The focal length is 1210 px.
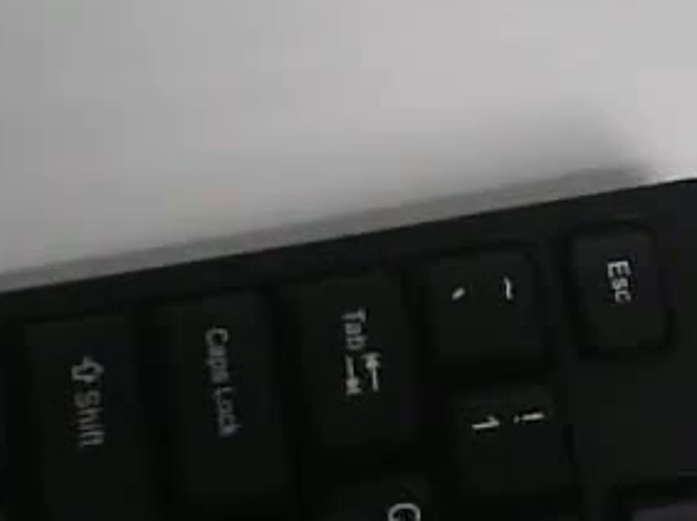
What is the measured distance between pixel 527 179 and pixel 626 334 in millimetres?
34

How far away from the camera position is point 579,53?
0.197 m

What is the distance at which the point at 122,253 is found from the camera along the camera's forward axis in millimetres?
189

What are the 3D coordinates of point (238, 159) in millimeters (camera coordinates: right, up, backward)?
(-17, 16, -193)

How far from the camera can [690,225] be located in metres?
0.174

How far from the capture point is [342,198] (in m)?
0.191

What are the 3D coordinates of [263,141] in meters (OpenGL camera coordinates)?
(-0.013, 0.019, -0.194)

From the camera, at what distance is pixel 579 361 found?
0.554 feet

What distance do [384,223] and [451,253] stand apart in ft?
0.062

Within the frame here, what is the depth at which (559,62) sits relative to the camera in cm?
19.7

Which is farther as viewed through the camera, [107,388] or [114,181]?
[114,181]

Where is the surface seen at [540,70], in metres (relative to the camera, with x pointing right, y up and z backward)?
(0.031, 0.030, -0.197)

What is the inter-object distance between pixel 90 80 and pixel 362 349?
0.066 m

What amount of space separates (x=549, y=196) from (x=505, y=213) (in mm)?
17

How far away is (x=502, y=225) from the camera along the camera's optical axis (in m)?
0.176

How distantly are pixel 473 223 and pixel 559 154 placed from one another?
25 millimetres

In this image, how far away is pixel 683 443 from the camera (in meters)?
0.165

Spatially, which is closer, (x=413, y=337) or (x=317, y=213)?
(x=413, y=337)

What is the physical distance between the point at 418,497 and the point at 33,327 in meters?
0.060

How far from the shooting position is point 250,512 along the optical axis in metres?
0.163
